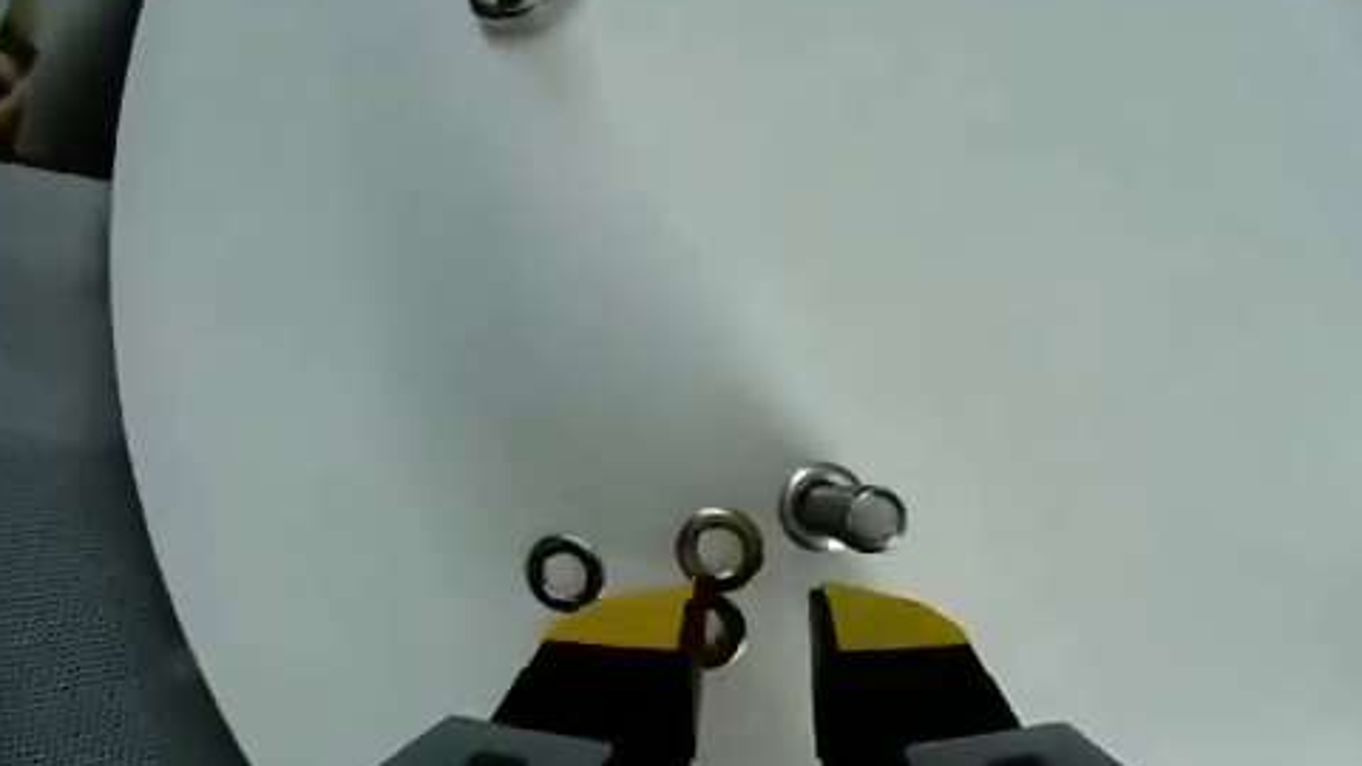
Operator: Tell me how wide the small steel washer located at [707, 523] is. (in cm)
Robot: 1.9 centimetres.
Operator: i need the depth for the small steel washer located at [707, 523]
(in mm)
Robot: 132 millimetres.
